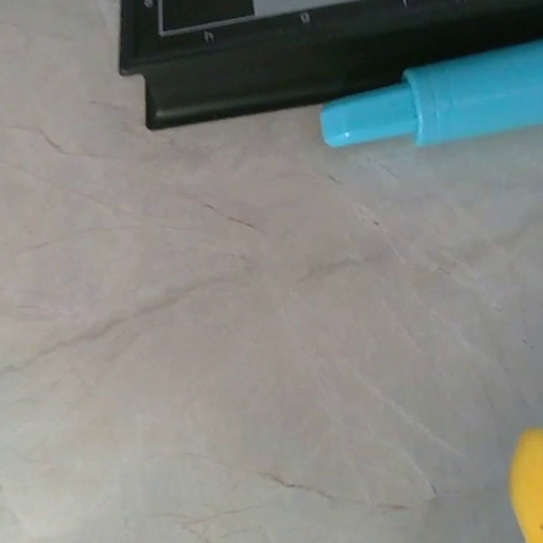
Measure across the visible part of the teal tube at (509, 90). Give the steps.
Real size: about 3.0 cm
Opposite edges: (500, 50), (517, 127)
Size in the image = sqrt((517 - 500)^2 + (127 - 50)^2) = 79 px
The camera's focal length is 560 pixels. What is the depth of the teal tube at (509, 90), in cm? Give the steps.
Depth = focal length * real size / size in the image = 560 * 3.0 / 79 = 21.3 cm
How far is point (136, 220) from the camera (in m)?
0.251
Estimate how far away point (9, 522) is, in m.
0.208
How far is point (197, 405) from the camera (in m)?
0.213
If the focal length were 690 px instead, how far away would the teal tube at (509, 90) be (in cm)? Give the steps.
Depth = focal length * real size / size in the image = 690 * 3.0 / 79 = 26.2 cm
